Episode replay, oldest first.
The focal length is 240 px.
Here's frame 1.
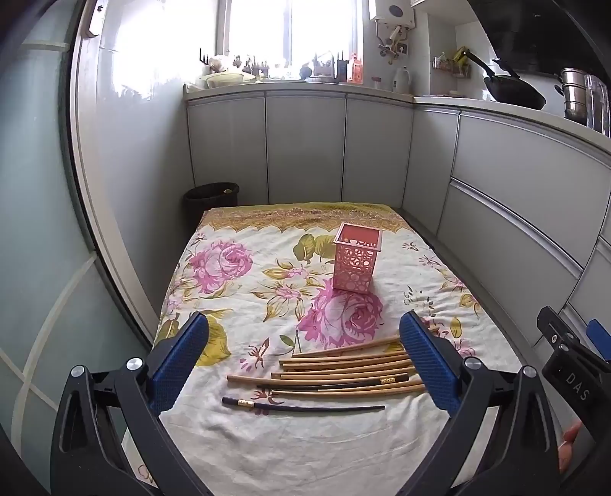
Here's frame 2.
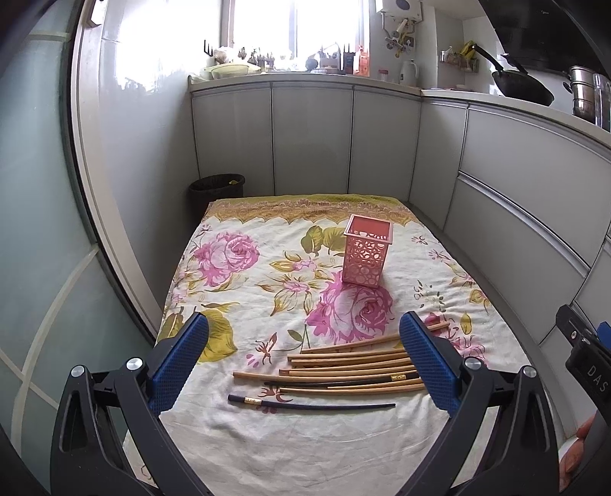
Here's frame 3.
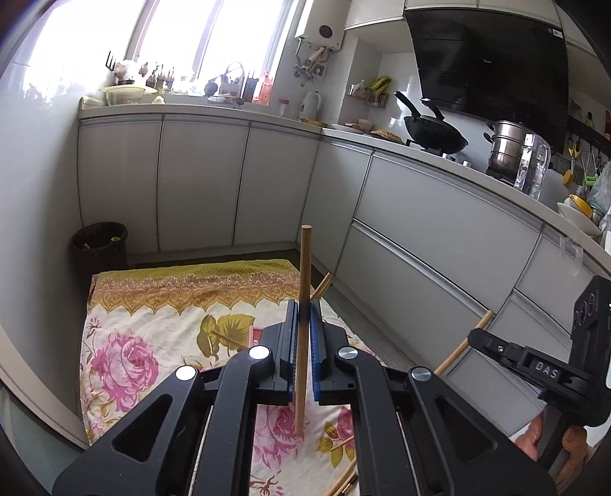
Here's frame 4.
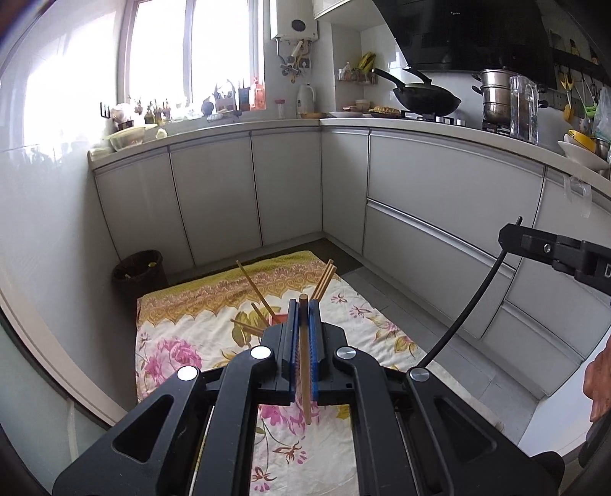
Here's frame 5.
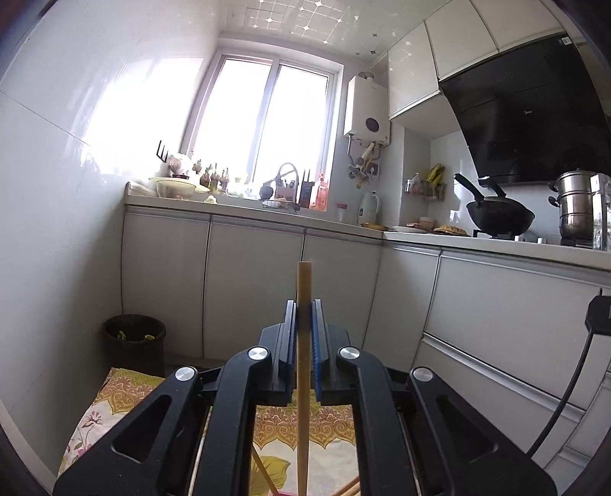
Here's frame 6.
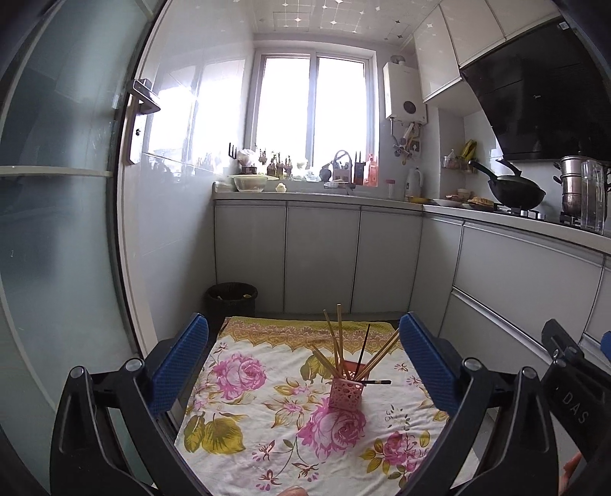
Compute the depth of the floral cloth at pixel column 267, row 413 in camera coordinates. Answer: 42.6 cm.
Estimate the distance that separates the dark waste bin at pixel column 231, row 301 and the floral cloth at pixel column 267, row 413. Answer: 64.5 cm.
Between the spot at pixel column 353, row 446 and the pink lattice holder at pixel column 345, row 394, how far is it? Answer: 12.4 cm.
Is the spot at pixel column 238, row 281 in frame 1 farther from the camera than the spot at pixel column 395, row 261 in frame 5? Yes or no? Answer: No.
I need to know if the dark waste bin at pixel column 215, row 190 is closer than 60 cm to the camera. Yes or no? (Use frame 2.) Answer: No.
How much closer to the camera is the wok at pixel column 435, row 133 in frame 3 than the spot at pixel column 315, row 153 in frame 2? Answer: 31.4 cm.
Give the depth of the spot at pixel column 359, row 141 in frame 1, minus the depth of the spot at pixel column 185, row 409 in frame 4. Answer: 108.1 cm.
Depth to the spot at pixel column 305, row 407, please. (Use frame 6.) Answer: 45.1 cm.
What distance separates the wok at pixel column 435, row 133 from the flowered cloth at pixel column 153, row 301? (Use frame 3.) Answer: 116.0 cm.
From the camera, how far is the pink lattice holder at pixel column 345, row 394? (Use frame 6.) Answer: 43.3 cm.
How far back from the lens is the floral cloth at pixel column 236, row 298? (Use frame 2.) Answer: 37.9 cm.
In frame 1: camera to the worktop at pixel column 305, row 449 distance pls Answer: 18.8 cm.
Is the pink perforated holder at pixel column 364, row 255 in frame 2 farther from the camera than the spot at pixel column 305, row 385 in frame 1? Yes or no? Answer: Yes.
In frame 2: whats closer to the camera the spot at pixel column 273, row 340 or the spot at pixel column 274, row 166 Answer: The spot at pixel column 273, row 340.
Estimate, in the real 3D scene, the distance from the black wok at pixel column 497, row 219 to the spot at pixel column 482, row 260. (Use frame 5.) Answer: 25.4 cm.
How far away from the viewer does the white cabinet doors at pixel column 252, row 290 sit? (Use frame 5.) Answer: 96.5 cm.
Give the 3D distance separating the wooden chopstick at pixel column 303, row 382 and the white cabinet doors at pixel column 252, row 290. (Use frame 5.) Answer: 88.2 cm.
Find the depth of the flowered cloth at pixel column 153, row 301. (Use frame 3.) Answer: 44.6 cm.
